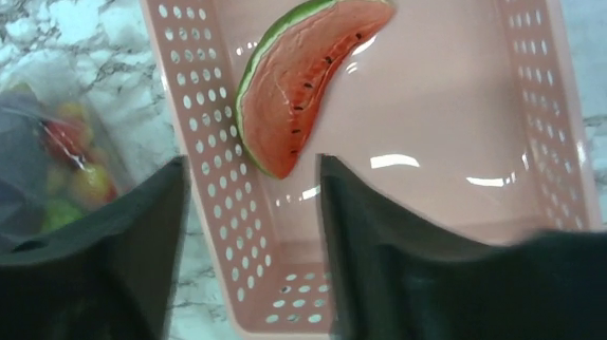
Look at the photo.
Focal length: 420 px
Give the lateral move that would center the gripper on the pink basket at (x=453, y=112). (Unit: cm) right 12.8
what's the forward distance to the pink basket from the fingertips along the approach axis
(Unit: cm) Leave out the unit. 9.7
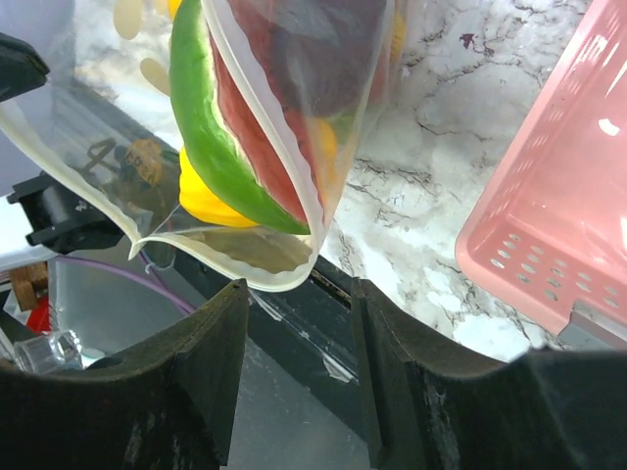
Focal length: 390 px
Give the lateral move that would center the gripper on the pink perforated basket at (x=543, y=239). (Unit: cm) right 15.6
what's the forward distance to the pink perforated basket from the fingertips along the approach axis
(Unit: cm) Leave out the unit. 8.0
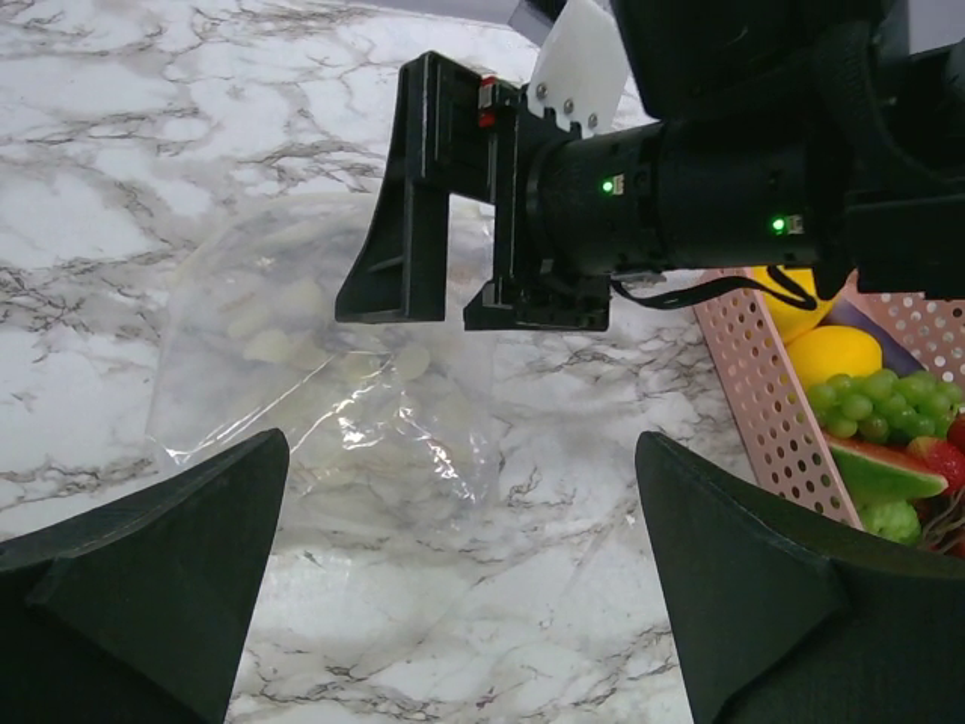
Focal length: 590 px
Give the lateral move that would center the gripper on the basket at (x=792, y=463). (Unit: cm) right 22.3
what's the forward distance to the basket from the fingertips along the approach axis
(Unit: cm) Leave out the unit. 13.4
